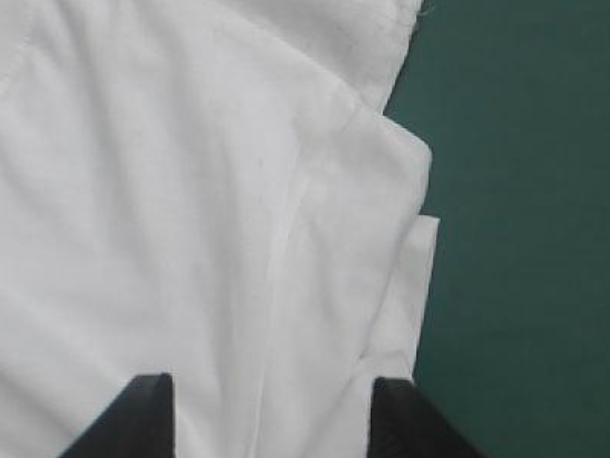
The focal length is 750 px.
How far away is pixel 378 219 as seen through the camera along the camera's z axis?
12.84 inches

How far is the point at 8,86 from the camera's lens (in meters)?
0.348

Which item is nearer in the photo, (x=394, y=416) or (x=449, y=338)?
(x=394, y=416)

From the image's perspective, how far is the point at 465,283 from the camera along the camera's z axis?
326 mm

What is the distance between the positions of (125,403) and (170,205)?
9.20 inches

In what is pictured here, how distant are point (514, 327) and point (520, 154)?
0.073m

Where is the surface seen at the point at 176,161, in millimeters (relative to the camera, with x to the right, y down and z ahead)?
(-58, -30, 335)

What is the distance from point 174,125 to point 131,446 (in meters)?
0.258

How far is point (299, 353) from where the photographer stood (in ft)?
1.053

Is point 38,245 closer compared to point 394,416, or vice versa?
point 394,416

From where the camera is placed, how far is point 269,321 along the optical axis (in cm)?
32.6

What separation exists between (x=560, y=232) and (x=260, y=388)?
5.62 inches

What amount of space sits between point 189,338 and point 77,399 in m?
0.057

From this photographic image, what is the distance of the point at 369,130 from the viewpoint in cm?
33.2

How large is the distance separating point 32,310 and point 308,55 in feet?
0.553

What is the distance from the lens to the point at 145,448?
0.315 ft

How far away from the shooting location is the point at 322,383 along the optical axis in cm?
32.0

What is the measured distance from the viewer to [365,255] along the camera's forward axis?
32.4 cm

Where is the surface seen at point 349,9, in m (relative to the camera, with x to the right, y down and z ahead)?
(0.020, -0.097, 0.338)

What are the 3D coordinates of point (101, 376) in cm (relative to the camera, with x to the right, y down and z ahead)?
(-9.0, 6.5, 32.8)
